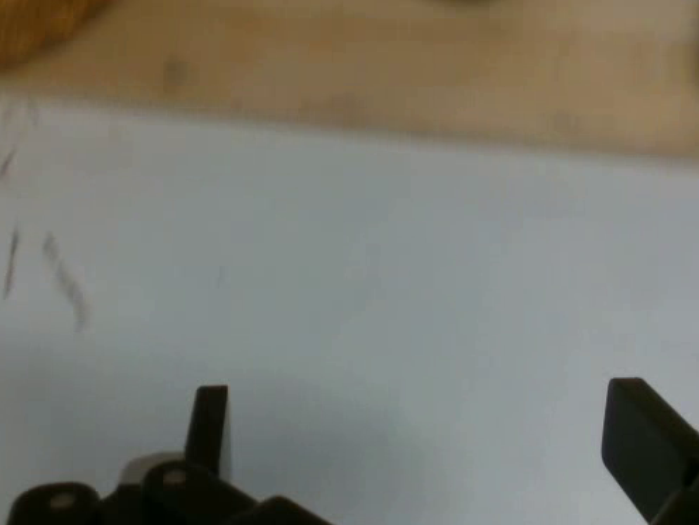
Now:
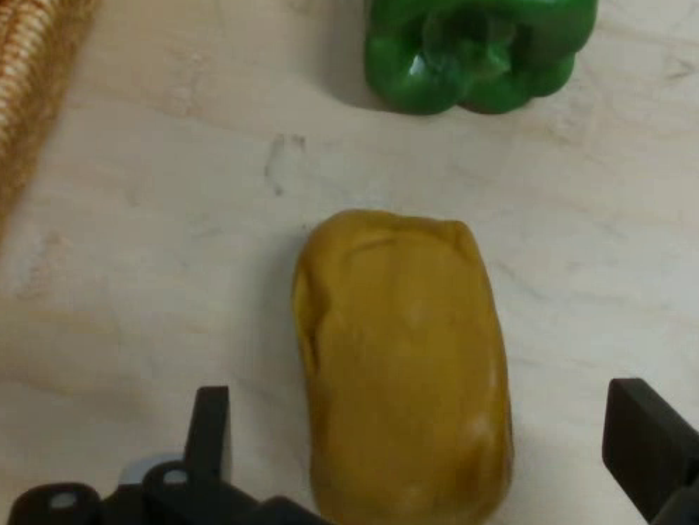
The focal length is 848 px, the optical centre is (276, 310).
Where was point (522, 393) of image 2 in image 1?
out of view
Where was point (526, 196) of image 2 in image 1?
out of view
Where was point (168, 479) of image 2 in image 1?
on the gripper
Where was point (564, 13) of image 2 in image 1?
out of view
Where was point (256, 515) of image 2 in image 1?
on the gripper
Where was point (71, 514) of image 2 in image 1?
on the gripper
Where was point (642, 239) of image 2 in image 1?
out of view
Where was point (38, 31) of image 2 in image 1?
out of view
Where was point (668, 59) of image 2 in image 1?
out of view
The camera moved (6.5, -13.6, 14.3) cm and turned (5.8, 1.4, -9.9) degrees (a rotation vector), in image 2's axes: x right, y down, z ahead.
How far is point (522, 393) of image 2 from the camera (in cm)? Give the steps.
Same point in image 1: out of view, so can't triangulate
Depth by eye ≈ 24.9 cm
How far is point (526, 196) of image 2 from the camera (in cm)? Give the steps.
Same point in image 1: out of view, so can't triangulate
Depth by eye ≈ 26.8 cm
